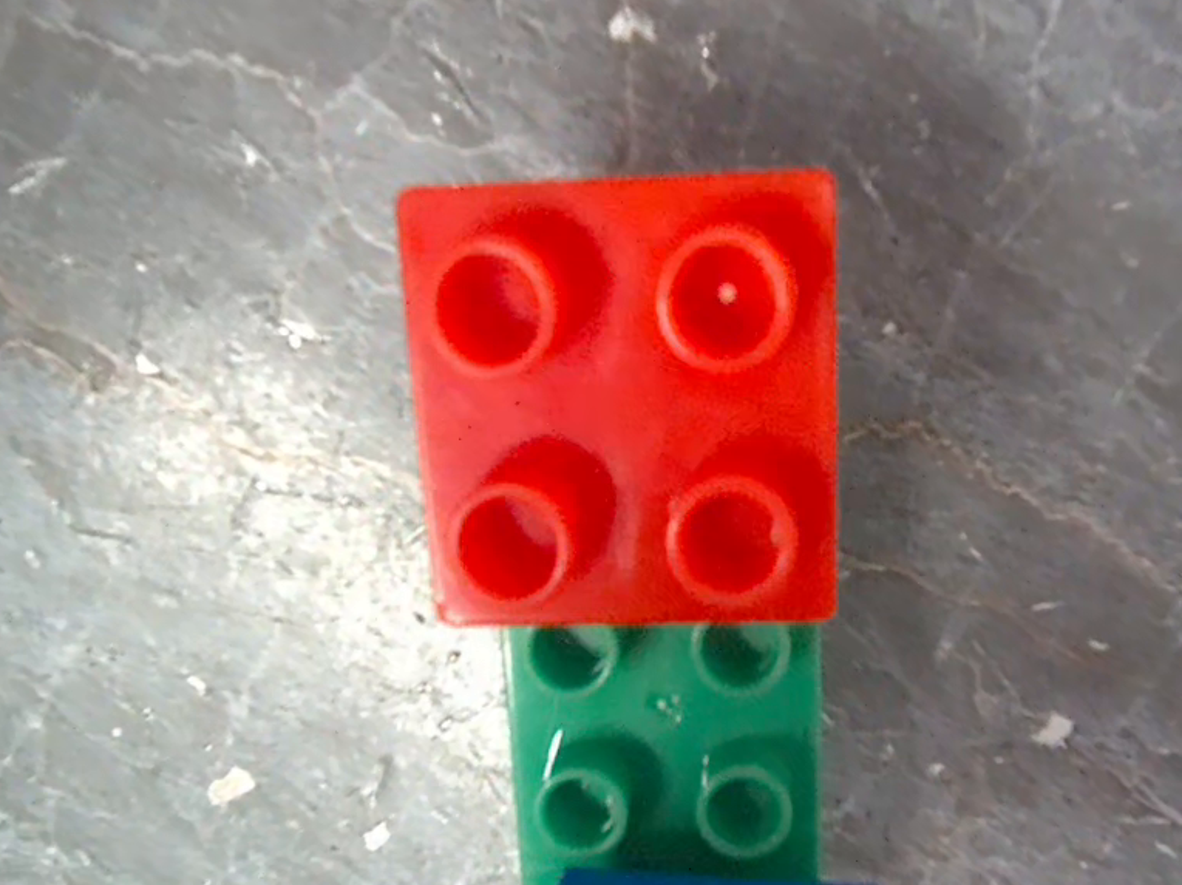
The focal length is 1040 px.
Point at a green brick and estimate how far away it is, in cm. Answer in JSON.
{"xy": [658, 723], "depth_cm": 10.1}
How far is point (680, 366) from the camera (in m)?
0.076
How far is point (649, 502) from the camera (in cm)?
7.9
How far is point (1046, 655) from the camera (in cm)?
12.1
